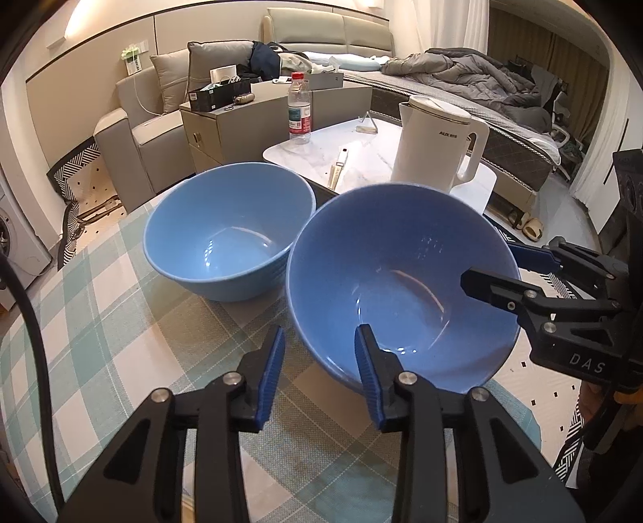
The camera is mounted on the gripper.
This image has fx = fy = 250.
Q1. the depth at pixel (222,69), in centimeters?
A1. 66.2

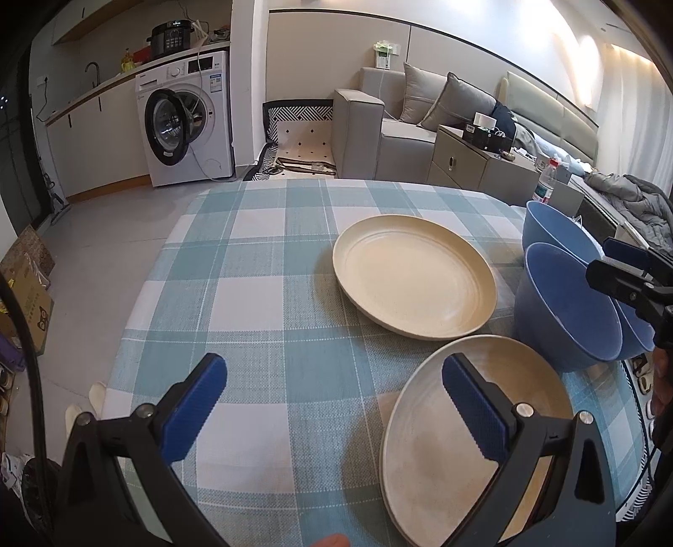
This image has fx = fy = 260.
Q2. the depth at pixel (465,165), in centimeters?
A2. 83.0

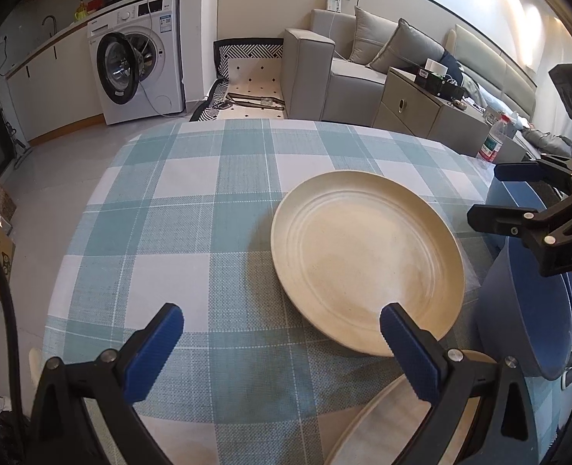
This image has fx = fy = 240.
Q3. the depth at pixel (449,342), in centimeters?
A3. 16.8

